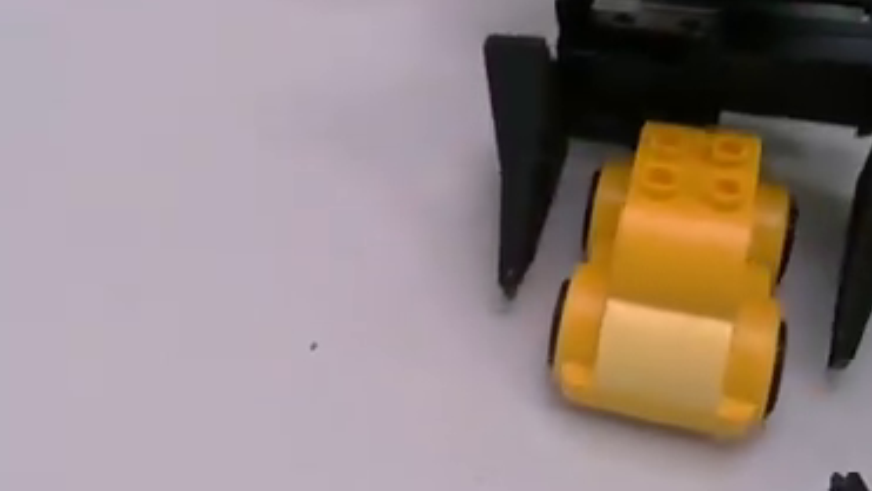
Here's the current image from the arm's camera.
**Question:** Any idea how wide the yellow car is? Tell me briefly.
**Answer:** Around 5.3 cm, I'd say.

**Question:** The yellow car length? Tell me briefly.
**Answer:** It's about 8.3 cm long.

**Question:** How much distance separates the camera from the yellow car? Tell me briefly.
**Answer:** 23.7 cm, roughly.

